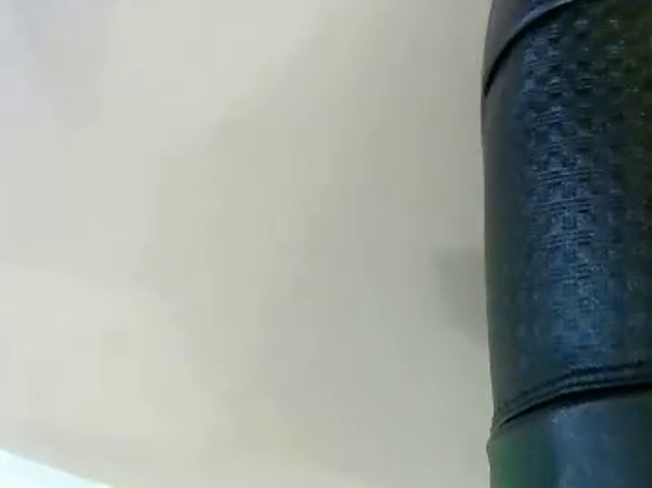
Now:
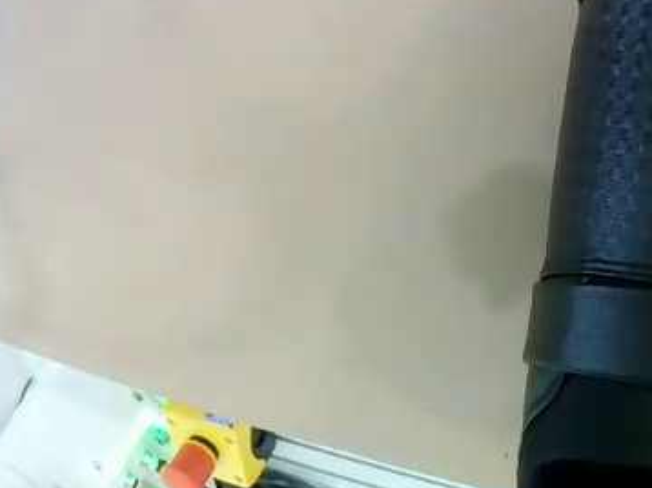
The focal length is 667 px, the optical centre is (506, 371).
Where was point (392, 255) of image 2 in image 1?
[315, 351]
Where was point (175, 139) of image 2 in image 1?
[94, 237]
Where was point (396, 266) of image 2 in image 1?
[320, 362]
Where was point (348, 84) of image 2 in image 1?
[256, 180]
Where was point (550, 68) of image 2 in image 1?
[460, 156]
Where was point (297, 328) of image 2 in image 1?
[230, 423]
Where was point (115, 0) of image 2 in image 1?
[26, 95]
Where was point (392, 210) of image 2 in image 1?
[311, 306]
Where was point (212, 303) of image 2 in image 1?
[145, 398]
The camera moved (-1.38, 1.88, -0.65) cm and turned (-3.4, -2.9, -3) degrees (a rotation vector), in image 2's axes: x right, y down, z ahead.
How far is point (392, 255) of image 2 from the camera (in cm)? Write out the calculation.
In image 1: (315, 351)
Lens distortion: small
With the camera's turn undone = (315, 351) rotated by (3.4, 2.9, 3) degrees = (353, 303)
Disparity in y = 303 − 255 = 48 px
Pixels from centre = 303 − 371 = -68 px
Depth = (focal length × move down − pixels from centre × move ahead) / disparity = (667 × 1.88 − (-68) × (-0.65)) / 48 = (1253.96 − 44.2) / 48 = 1209.76 / 48 = 25.2 cm
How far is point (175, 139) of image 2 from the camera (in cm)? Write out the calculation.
In image 1: (94, 237)
Lens distortion: too large to triangulate
Depth ≈ 23.0 cm
